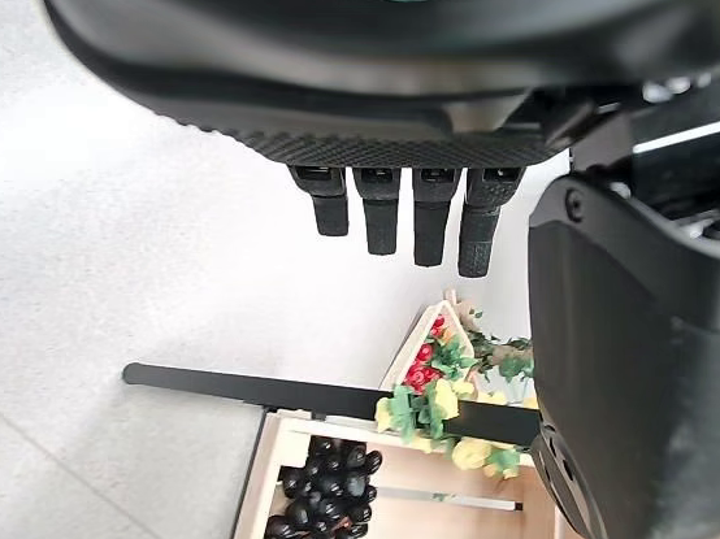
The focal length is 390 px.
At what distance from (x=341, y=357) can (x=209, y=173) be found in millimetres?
536

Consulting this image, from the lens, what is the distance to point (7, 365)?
51.3 cm

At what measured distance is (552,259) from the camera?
6.7 centimetres

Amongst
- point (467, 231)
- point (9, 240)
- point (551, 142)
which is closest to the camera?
point (551, 142)

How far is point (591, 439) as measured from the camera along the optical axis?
2.63 inches

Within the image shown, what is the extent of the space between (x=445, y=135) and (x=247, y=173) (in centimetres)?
82.4

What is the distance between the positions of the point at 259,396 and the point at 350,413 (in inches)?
5.24

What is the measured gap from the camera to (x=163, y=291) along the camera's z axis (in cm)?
67.5

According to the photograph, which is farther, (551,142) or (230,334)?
(230,334)

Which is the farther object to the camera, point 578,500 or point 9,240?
point 9,240

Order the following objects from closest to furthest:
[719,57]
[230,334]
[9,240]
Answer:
[719,57] → [9,240] → [230,334]

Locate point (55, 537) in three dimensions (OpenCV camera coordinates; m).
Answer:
(-0.390, 0.344, 0.524)

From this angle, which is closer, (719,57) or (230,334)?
(719,57)

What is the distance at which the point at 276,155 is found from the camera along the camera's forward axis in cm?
8.4

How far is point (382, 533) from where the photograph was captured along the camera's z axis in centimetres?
41.5

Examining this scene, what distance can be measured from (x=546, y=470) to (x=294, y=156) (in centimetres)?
9.7

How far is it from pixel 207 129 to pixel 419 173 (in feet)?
0.179

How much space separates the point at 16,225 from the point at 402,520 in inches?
23.38

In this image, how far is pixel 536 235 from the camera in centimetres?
7.1

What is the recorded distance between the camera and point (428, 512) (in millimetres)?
436

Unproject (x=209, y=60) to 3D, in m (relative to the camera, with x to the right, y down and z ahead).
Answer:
(-0.019, -0.026, 0.053)

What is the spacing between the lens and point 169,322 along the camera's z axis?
2.222ft

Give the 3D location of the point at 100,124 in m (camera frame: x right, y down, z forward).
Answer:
(-0.377, -0.213, 0.630)
